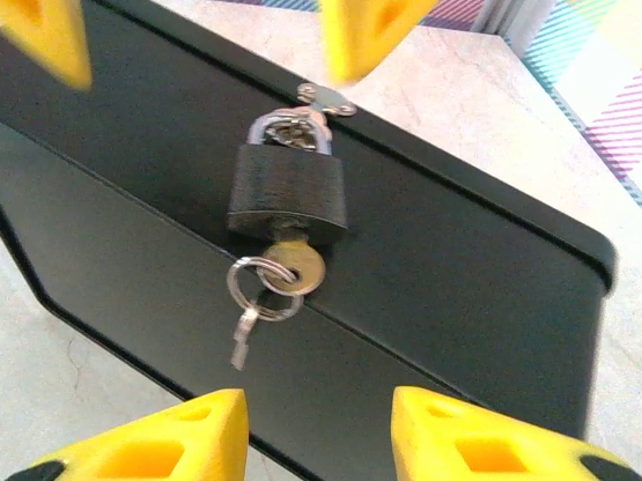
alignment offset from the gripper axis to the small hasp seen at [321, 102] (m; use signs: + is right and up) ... [+0.001, +0.045]
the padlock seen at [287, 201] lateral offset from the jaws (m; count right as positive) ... -0.009
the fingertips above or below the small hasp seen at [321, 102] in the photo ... below
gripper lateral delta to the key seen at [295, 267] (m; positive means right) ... -0.006
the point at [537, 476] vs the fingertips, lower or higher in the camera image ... lower
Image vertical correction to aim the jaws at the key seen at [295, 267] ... up
